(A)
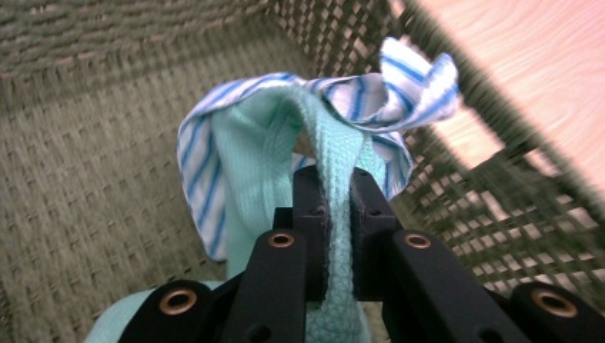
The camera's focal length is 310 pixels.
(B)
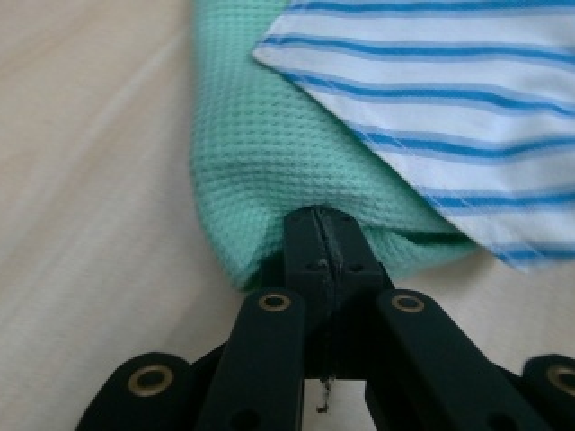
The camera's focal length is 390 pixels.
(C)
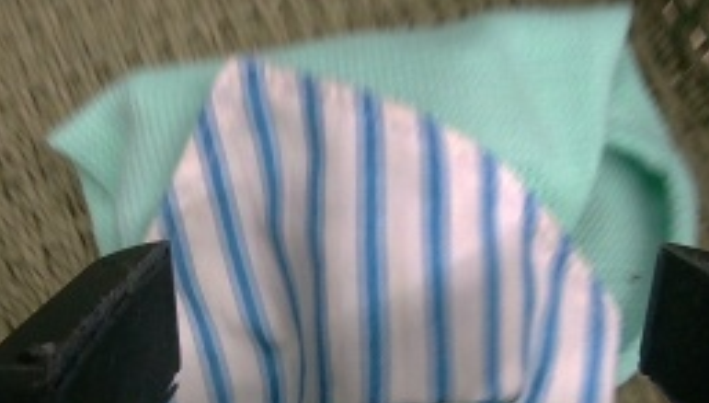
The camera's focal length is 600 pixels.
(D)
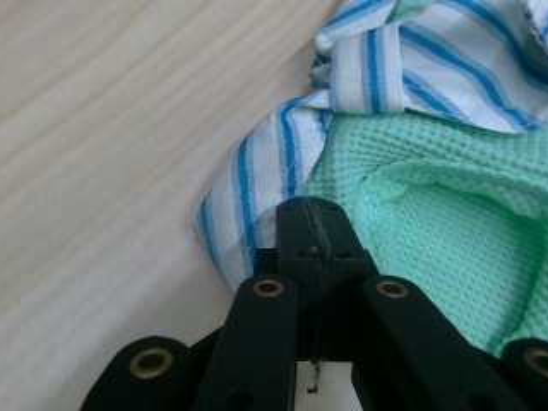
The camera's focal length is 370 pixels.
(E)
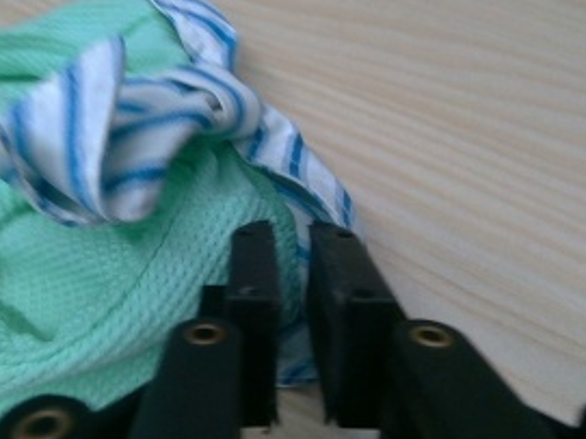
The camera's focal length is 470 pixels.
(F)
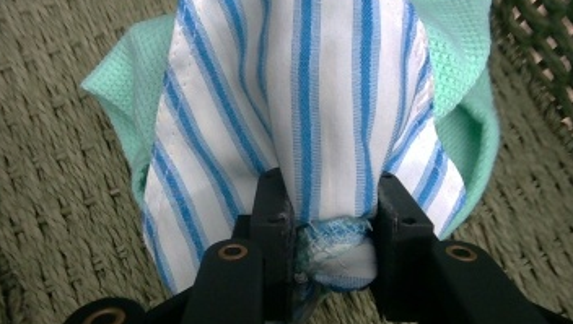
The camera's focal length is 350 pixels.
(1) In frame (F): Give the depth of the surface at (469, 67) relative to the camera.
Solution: 11.4 cm.
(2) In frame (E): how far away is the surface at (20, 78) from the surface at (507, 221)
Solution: 16.1 cm.
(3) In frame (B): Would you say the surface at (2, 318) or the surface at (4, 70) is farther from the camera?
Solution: The surface at (4, 70).
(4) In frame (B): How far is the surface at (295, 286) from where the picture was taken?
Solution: 7.7 cm.
